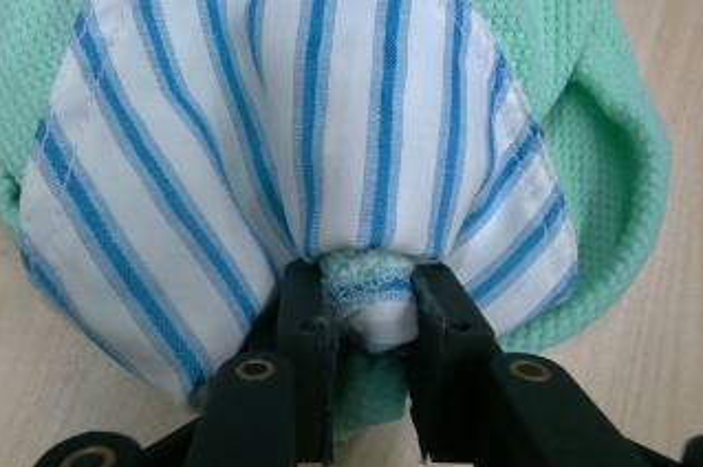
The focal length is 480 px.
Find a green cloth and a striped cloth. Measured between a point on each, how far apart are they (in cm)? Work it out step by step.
Green cloth: at (1, 38), depth ≈ 9.3 cm
Striped cloth: at (272, 131), depth ≈ 8.7 cm
Difference in the image plane ≈ 5.8 cm
Depth difference = 9.3 - 8.7 = 0.6 cm
Straight-line distance = √(difference in the image plane² + depth difference²) = √(5.8² + 0.6²) = 5.8 cm
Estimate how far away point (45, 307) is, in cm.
11.2
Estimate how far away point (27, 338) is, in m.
0.110
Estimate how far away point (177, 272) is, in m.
0.086
